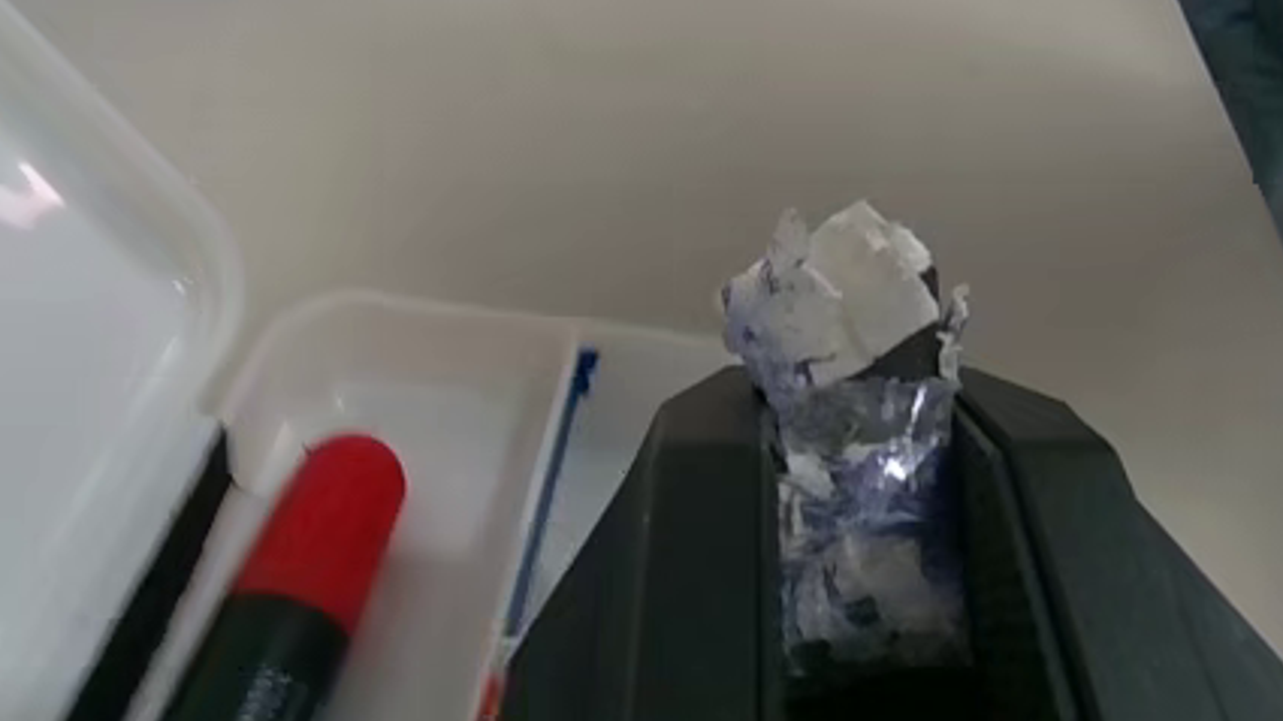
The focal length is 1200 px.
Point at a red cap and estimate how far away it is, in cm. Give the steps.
Location: (318, 553)
Endpoints: (275, 506), (385, 546)
Size in pixels = sqrt((385 - 275)^2 + (546 - 506)^2) = 117 px
True size ≈ 1.7 cm
Depth = focal length * true size / size in pixels = 1200 * 1.7 / 117 = 17.4 cm
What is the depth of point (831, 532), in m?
0.079
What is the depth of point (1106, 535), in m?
0.070
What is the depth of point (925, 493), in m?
0.080
